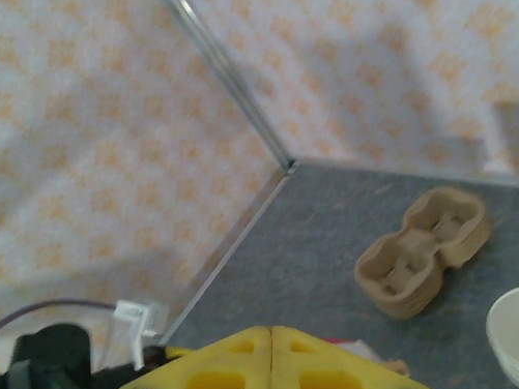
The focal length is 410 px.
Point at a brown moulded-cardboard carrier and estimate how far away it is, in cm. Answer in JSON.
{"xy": [447, 226], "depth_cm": 63.7}
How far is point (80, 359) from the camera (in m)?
0.384
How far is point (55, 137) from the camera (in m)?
0.742
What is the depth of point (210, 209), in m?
0.994
